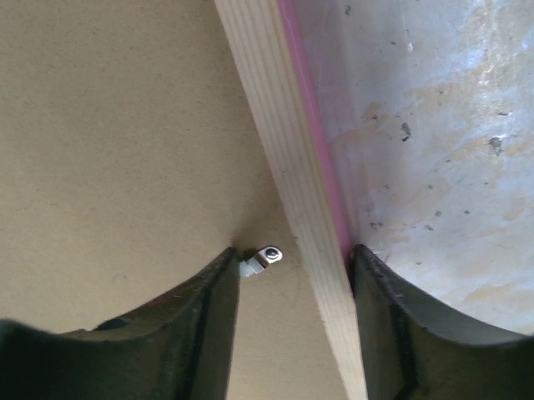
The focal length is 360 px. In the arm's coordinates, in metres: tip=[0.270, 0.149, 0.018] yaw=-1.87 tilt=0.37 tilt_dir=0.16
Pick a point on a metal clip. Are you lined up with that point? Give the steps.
Metal clip: at (269, 254)
Spot straight below the gripper: (298, 251)
Error right in the image ≈ -0.012 m
Error up in the image ≈ -0.003 m
Image right, in the arm's axes = (cos(yaw), sin(yaw)) = (cos(-1.87), sin(-1.87)) = (-0.295, -0.956)
Image up, in the arm's axes = (-sin(yaw), cos(yaw)) = (0.956, -0.295)
Move = error right × image right + error up × image up = -0.012 × (-0.295, -0.956) + (-0.003) × (0.956, -0.295) = (0.001, 0.012) m
Target = tip + move = (0.270, 0.149) + (0.001, 0.012) = (0.271, 0.161) m
Length of the move = √(0.001² + 0.012²) = 0.012 m
Lined up (within 0.02 m)? 0.012 < 0.02, so yes
